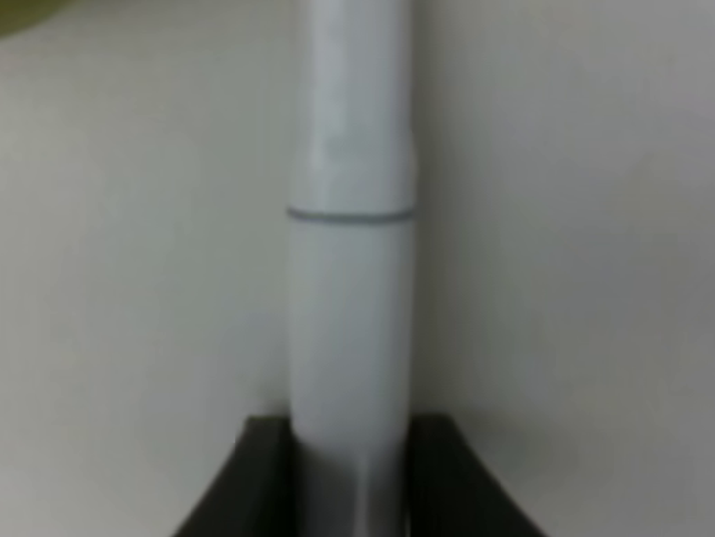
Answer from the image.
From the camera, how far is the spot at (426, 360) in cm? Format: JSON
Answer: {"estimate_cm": 12.5}
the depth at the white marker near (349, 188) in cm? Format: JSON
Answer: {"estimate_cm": 10.2}
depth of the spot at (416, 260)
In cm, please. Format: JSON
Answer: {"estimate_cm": 12.0}
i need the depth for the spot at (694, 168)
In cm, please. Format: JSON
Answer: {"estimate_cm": 11.5}
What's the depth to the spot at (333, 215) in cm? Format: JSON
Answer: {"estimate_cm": 10.2}
